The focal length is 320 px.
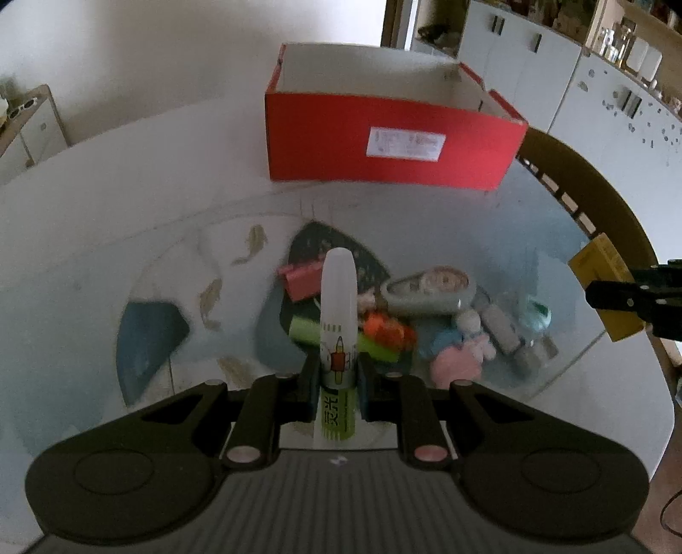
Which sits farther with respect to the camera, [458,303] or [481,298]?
[481,298]

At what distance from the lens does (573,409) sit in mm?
200

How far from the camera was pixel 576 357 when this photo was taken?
9.03 inches

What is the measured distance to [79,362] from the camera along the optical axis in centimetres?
19.3

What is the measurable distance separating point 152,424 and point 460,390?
83 millimetres

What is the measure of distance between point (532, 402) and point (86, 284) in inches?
16.01

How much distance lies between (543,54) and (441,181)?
1.90 meters

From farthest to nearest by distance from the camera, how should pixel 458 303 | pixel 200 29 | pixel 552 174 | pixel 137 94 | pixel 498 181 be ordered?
1. pixel 137 94
2. pixel 200 29
3. pixel 552 174
4. pixel 498 181
5. pixel 458 303

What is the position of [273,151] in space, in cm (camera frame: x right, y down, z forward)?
(-6.3, -12.8, 29.0)

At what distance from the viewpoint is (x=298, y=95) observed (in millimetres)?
238

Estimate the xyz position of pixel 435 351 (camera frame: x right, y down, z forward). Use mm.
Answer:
(65, 46, 201)

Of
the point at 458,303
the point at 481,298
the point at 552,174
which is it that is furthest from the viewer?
the point at 552,174

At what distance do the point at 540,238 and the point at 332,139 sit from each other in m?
0.26

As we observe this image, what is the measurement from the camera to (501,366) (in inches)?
8.77

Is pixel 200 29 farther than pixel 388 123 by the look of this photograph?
Yes

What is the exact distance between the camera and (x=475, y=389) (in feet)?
0.27

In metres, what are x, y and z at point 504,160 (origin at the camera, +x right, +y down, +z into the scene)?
(0.188, -0.137, 0.306)

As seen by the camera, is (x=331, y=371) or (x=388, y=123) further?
(x=388, y=123)

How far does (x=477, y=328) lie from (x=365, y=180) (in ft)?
0.65

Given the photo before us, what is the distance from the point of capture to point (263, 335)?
0.741ft

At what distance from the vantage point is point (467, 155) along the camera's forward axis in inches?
11.91

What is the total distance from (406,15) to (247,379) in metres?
3.12

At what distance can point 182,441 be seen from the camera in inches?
2.20
